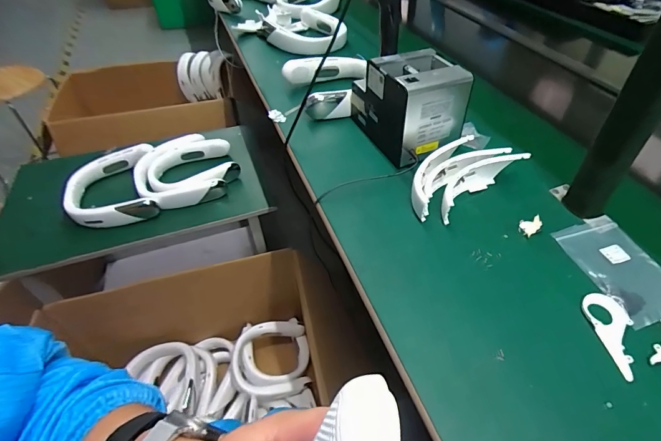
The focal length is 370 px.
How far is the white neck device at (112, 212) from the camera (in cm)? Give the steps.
Opposite edges: (63, 210), (159, 210)
Real size ≈ 23.1 cm
Size in pixels = 159 − 63 = 96 px
Depth = focal length × real size / size in pixels = 370 × 23.1 / 96 = 89.0 cm
